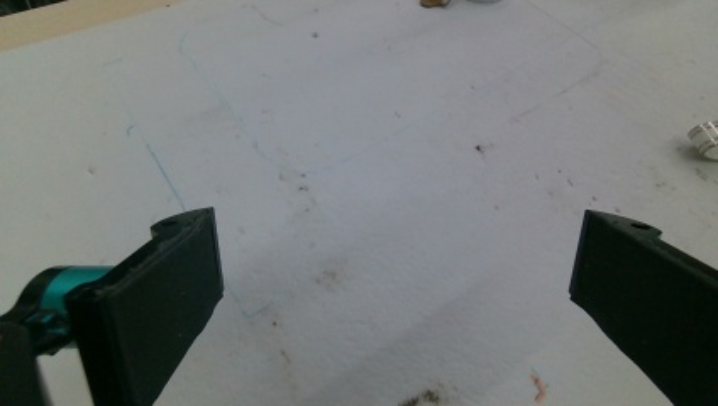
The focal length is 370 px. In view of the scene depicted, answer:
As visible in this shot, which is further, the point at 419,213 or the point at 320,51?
the point at 320,51

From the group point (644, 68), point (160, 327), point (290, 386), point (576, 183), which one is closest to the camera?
point (160, 327)

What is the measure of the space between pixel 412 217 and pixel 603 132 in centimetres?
15.9

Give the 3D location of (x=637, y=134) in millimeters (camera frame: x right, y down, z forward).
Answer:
(195, -48, 256)

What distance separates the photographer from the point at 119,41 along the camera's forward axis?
27.0 cm

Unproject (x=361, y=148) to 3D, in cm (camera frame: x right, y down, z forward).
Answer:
(0.1, -3.5, 23.2)

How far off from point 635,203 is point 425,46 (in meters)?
0.185

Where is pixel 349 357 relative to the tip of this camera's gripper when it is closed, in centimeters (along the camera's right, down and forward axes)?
(-1.4, 6.3, 5.4)

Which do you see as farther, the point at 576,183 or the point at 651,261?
the point at 576,183

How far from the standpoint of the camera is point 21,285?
17.4 centimetres

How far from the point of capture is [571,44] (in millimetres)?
308

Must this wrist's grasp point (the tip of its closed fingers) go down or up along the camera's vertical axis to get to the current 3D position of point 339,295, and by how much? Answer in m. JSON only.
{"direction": "down", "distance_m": 0.038}

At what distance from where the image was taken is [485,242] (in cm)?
20.3

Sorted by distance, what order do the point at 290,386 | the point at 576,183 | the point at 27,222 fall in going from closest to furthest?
the point at 290,386 < the point at 27,222 < the point at 576,183

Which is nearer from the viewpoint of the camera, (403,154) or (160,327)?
(160,327)

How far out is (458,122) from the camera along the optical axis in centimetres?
25.0

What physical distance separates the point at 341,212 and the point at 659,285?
0.500 ft

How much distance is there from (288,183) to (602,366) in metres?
0.184

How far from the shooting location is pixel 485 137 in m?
0.244

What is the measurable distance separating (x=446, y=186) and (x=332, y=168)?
0.069m

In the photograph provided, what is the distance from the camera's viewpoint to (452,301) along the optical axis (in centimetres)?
18.4

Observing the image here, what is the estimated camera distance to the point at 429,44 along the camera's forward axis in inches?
11.56

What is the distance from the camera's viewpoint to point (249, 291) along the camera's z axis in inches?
7.09

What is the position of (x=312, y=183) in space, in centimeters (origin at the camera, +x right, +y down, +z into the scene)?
(-2.7, -1.2, 21.6)

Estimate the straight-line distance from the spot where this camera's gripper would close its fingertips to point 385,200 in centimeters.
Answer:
10.0

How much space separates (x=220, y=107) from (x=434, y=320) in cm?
18.7

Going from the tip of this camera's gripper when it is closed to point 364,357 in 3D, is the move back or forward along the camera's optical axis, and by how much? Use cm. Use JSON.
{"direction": "forward", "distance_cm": 5.4}
